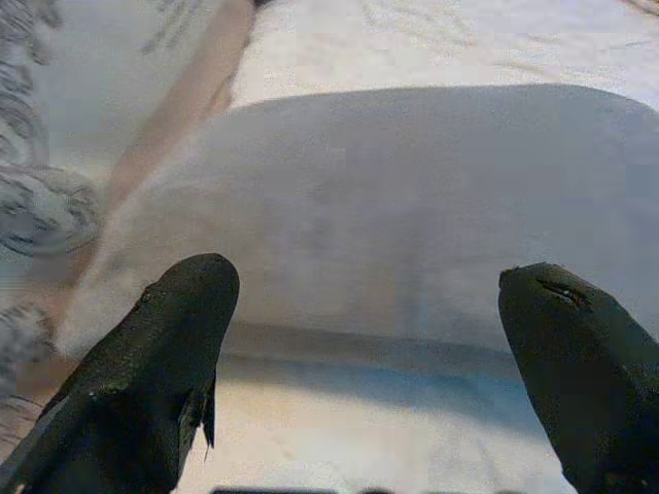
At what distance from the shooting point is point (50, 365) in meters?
0.312

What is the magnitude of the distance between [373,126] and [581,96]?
13.3 centimetres

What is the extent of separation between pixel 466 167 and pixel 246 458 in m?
0.234

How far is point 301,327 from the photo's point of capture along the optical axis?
0.714ft

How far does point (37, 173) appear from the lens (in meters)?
0.331

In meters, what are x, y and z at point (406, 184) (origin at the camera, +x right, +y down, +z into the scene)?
(0.039, -0.034, 0.221)

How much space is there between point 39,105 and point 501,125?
358 millimetres

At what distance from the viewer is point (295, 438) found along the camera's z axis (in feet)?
0.952

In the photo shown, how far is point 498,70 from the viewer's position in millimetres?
626

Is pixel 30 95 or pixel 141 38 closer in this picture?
pixel 30 95

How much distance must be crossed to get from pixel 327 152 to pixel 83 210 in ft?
0.836

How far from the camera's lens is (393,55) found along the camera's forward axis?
70.1 centimetres

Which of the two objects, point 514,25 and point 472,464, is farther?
point 514,25

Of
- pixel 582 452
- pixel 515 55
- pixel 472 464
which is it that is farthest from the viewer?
pixel 515 55

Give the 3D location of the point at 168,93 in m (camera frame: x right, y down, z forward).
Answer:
(-0.209, -0.202, 0.540)

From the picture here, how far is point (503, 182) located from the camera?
0.220 m

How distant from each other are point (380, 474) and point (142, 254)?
0.204m

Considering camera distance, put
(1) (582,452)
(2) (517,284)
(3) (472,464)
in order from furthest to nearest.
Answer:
1. (3) (472,464)
2. (2) (517,284)
3. (1) (582,452)

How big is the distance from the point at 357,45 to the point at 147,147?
17.40 inches

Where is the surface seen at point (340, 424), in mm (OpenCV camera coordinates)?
(7, 122, 294)

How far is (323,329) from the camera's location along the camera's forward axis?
21.4 centimetres

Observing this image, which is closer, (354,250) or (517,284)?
(517,284)

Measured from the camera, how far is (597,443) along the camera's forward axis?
0.068m
